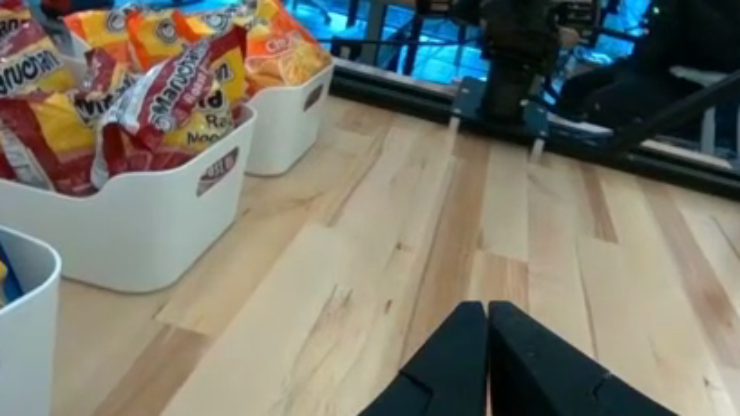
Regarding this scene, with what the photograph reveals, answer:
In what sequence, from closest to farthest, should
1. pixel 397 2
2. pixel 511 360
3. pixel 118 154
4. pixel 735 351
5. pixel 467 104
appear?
pixel 511 360
pixel 118 154
pixel 735 351
pixel 467 104
pixel 397 2

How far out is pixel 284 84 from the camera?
1.650ft

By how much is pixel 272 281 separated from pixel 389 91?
478 millimetres

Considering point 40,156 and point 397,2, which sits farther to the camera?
point 397,2

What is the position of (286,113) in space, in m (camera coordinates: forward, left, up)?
(0.510, 0.069, 0.080)

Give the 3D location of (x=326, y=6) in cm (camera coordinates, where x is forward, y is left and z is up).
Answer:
(378.9, 26.4, 127.3)

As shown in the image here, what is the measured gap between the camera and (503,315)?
9.6cm

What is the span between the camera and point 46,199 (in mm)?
327

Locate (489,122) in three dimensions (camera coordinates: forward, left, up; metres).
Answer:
(0.753, -0.156, 0.111)

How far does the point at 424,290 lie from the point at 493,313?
0.332 metres

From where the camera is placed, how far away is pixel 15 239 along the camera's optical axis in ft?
0.804

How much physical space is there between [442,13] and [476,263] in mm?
268

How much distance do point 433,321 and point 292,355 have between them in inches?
4.08

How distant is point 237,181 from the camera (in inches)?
16.98

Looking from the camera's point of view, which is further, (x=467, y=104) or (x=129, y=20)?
(x=467, y=104)

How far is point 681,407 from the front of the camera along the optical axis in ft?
1.160

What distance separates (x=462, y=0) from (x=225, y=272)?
35.1cm

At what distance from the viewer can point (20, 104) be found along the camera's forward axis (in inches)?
12.85

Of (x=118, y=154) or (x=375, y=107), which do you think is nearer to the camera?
(x=118, y=154)

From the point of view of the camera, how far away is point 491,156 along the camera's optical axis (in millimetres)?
724

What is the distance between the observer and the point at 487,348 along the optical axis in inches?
3.29

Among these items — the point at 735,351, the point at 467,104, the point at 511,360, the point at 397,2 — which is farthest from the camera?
the point at 397,2

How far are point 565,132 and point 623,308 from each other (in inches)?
15.35
